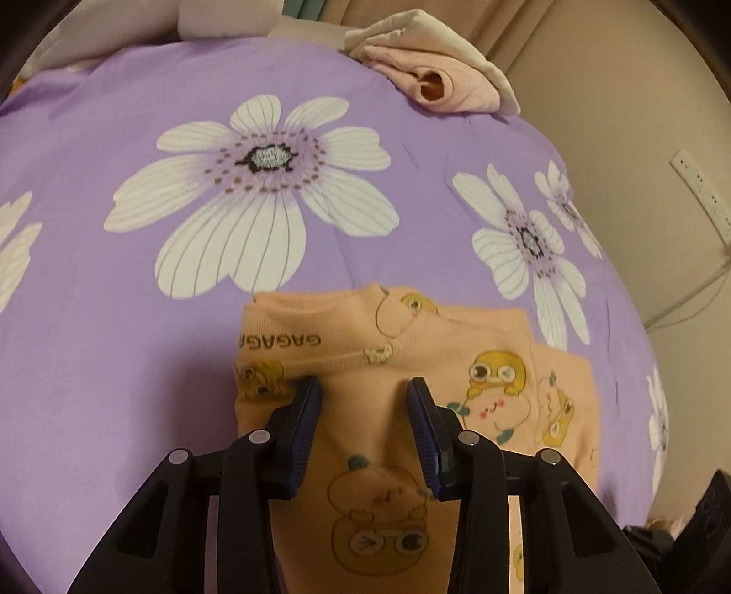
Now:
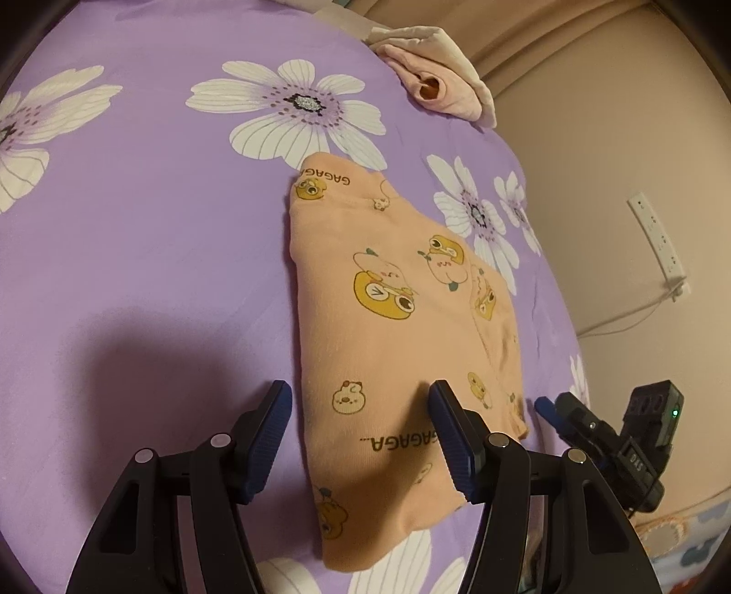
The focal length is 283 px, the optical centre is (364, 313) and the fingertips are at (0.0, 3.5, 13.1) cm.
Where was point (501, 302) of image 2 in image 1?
[582, 404]
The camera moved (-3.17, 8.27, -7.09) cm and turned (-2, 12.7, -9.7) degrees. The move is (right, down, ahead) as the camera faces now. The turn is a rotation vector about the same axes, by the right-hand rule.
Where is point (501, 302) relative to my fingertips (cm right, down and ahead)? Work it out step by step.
Match in image 1: (582, 404)
Lens distortion: too large to triangulate
Depth by eye ≈ 23.7 cm
Right of the camera ≈ 12.6 cm
Down from the camera ≈ -1.0 cm
Offset = (right, down, depth) − fingertips = (12.6, -1.0, 23.7) − (0.0, 3.5, 13.1) = (12.6, -4.5, 10.6) cm
Between the fingers? no
